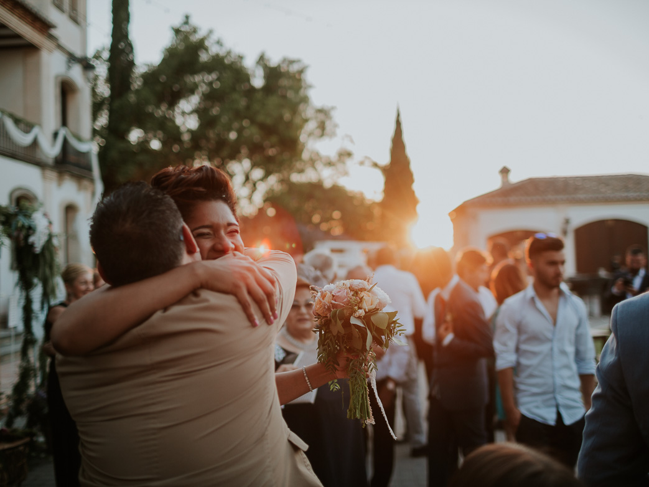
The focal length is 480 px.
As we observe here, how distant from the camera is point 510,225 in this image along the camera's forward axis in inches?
1030

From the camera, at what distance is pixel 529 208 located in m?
26.1

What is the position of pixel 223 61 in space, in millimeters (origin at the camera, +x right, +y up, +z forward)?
(-4925, 8860, 23750)

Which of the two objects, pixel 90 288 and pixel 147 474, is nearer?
pixel 147 474

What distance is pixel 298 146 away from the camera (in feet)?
79.3

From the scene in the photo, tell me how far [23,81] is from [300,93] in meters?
12.7

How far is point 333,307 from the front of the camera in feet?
6.77

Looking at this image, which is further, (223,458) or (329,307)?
(329,307)

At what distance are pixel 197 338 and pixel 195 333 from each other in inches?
0.6

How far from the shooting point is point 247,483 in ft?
4.71

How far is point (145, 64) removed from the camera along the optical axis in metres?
24.7

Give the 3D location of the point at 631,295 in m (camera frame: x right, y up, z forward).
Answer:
(4.35, -0.74, 6.72)

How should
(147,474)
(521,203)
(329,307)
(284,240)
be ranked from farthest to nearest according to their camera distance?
(521,203), (284,240), (329,307), (147,474)

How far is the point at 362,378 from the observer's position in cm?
203

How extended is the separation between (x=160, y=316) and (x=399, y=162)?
1513 inches

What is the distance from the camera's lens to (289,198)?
23960mm

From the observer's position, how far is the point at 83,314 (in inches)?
52.6

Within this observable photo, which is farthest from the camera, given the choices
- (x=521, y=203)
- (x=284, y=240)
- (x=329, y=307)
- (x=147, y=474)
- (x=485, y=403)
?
(x=521, y=203)

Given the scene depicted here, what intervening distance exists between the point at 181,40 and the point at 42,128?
10.8m

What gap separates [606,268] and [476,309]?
2573cm

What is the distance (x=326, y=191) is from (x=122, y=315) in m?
25.9

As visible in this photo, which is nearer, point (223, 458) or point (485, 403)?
point (223, 458)

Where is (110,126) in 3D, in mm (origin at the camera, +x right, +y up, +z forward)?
(-10334, 5672, 23770)
